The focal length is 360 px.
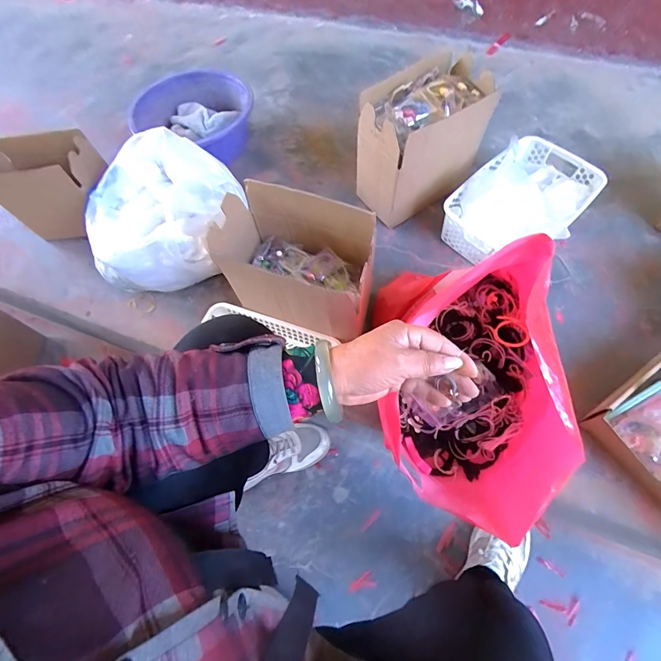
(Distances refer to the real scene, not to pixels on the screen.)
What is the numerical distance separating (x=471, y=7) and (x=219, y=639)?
1.413 m

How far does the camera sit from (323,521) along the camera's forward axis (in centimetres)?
72.1

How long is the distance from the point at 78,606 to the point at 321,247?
21.78 inches

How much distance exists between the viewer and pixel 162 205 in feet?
2.324

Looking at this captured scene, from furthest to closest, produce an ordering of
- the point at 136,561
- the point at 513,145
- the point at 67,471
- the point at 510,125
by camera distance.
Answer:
the point at 510,125
the point at 513,145
the point at 67,471
the point at 136,561

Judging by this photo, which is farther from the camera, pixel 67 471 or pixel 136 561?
pixel 67 471

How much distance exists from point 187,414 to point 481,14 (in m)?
1.311

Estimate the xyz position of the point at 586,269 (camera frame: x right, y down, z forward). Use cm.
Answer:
(51.4, -12.2, 72.0)

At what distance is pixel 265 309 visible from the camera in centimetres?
61.6

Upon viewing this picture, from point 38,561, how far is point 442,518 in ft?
2.237

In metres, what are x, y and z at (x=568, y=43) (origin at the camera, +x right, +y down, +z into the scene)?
(0.654, -0.789, 0.987)

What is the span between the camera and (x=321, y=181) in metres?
0.876

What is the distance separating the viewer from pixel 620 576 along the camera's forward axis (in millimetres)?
658

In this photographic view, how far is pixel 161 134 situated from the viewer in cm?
67.9

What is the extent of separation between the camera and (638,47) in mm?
959

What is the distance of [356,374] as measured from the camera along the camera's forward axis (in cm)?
30.0

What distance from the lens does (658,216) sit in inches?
29.80

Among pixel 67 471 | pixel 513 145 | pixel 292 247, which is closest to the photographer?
pixel 67 471

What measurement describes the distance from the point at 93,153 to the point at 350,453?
831 millimetres

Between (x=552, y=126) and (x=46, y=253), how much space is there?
1.301 metres

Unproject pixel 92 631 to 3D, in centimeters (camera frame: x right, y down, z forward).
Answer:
(-11.7, 14.9, 17.7)

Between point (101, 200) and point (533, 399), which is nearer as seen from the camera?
point (533, 399)
